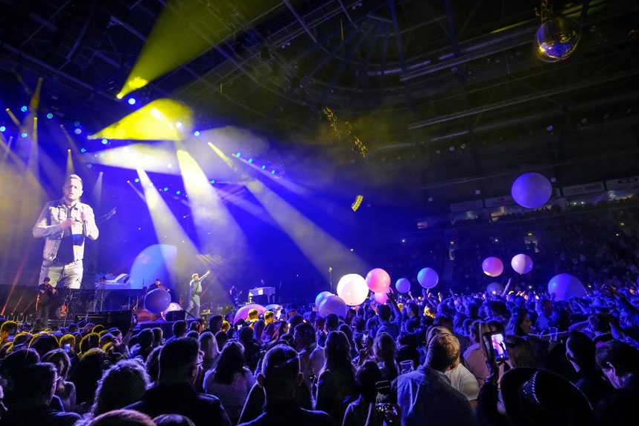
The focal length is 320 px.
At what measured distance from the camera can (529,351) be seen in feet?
7.71

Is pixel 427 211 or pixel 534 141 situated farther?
pixel 427 211

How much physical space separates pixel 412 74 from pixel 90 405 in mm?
9854

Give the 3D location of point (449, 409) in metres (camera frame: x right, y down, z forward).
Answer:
(0.72, 1.08, 1.72)

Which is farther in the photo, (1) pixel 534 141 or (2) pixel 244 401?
(1) pixel 534 141

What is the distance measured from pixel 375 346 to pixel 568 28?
547cm

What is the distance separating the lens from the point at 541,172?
14647 millimetres

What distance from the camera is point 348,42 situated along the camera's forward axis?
902 centimetres

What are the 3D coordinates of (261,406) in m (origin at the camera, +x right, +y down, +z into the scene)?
(-0.39, 1.32, 2.21)

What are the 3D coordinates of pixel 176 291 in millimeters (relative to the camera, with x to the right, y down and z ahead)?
(-6866, 3794, 15775)

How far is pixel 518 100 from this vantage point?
10.1 meters

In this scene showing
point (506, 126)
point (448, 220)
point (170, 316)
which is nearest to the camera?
point (170, 316)

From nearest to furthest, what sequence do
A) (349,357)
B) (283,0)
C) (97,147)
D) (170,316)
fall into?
(349,357) → (283,0) → (170,316) → (97,147)

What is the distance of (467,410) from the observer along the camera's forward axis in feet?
5.66

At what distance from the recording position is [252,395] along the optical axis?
2.16m

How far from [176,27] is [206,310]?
32.5 feet

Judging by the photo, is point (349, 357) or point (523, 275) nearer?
point (349, 357)

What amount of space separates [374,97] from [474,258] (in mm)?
9874

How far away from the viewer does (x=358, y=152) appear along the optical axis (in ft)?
44.7

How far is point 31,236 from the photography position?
10.3 meters

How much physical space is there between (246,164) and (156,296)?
7.85 m

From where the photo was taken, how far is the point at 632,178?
13627mm

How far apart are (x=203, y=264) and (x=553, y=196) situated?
17862 mm
